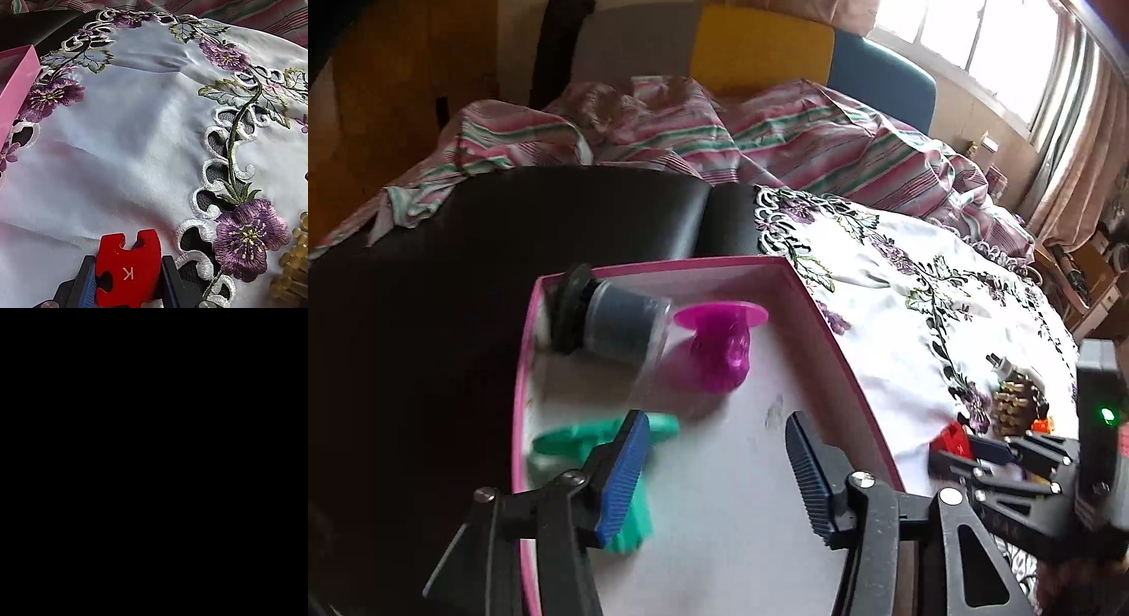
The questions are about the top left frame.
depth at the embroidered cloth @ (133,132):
167mm
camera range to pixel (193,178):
149mm
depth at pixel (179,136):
169mm
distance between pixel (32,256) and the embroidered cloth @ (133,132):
107mm
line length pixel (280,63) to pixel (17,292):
352mm
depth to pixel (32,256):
107mm
